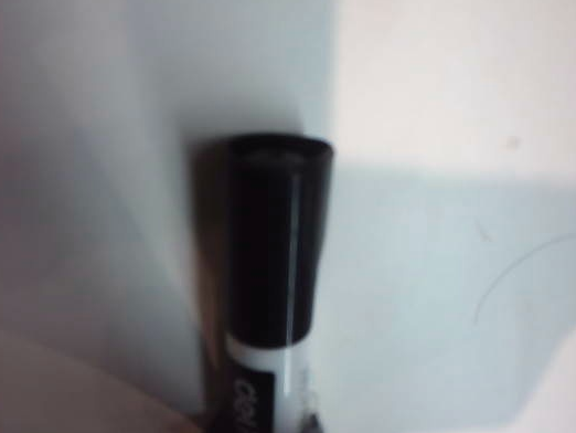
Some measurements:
From where this photo was taken, how far away is the black marker at pixel (276,244)? Answer in cm.
Answer: The black marker at pixel (276,244) appears at a camera distance of 7.1 centimetres.
What's the depth to the point at (299,198)? Answer in cm.
Answer: Relative to the camera, the point at (299,198) sits at a depth of 6.9 centimetres.
How far is the point at (320,112) from where the picture was taken? Answer in cm.
Answer: The point at (320,112) lies at roughly 8.0 centimetres from the camera.
Estimate the true distance between the black marker at pixel (276,244) and the point at (299,198). Answer in cm.
Answer: Taking depth into account, the black marker at pixel (276,244) and the point at (299,198) are 0.7 centimetres apart.
